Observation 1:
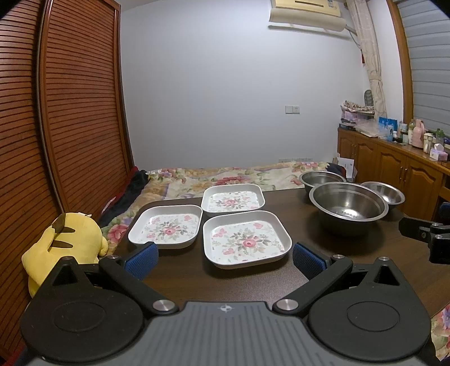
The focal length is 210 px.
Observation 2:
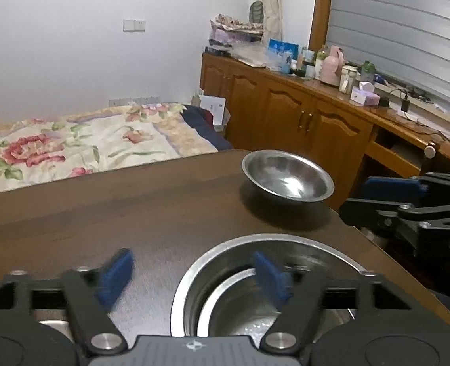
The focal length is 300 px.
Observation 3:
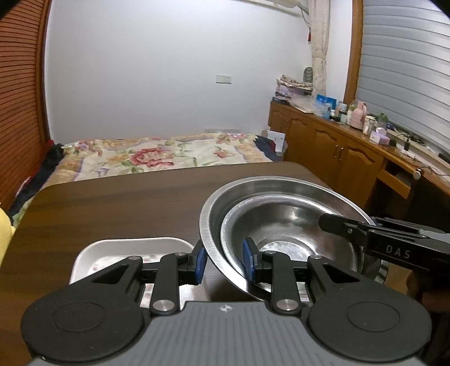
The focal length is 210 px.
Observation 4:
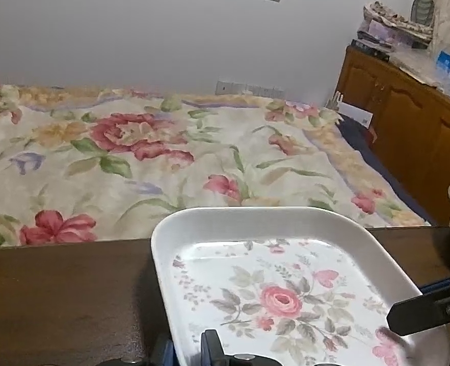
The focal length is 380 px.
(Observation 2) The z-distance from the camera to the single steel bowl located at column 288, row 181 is 461 mm.
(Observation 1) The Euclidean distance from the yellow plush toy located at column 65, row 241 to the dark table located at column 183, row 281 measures 547 mm.
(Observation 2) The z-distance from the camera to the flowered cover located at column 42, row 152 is 942 mm.
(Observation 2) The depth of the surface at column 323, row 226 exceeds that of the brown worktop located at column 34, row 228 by 101 mm.
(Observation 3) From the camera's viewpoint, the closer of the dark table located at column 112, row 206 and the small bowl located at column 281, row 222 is the small bowl.
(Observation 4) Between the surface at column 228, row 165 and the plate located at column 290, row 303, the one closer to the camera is the plate located at column 290, row 303.
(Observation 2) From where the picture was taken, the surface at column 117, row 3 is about 1658 mm away.
